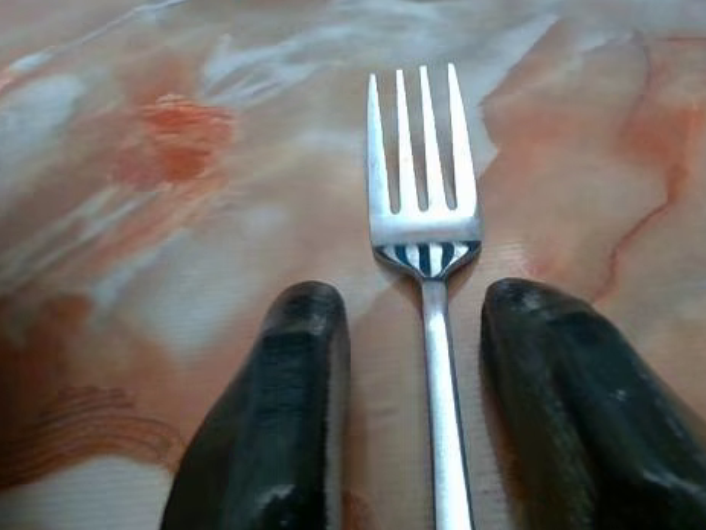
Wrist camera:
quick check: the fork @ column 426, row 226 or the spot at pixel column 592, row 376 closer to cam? the spot at pixel column 592, row 376
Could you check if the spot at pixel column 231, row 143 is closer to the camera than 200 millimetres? yes
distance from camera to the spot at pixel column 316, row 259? roughly 13 centimetres
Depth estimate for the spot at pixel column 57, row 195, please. roughly 15 centimetres
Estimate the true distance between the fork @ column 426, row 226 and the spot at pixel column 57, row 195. roughly 9 centimetres
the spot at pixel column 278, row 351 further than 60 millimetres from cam yes
